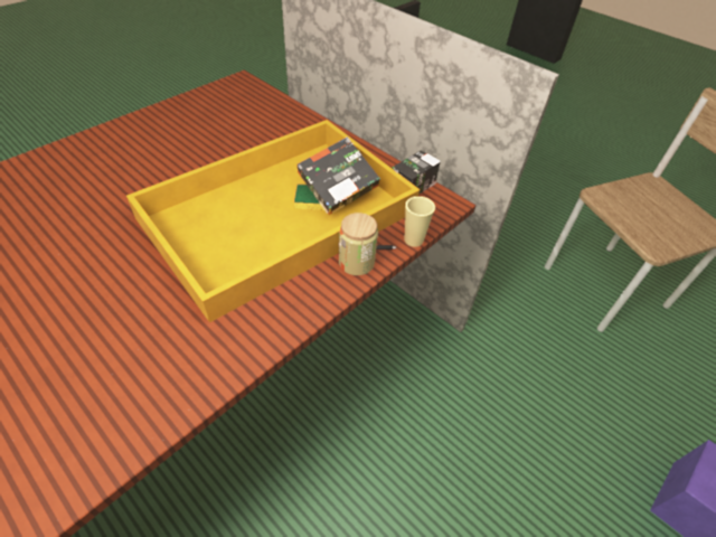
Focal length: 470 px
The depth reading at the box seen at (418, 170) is 1.26 m.
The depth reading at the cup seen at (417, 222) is 1.11 m.
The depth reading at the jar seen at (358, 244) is 1.03 m.
